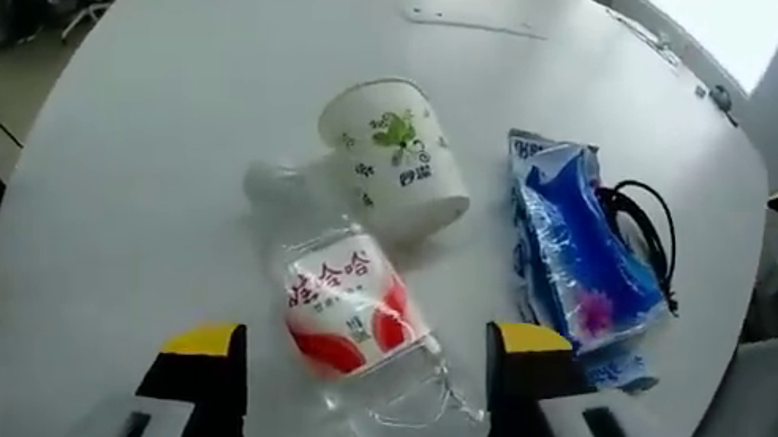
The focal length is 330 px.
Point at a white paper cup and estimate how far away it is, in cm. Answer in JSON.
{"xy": [394, 160], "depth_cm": 17.1}
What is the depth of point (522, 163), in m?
0.216
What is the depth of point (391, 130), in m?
0.178
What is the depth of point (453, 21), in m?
0.444
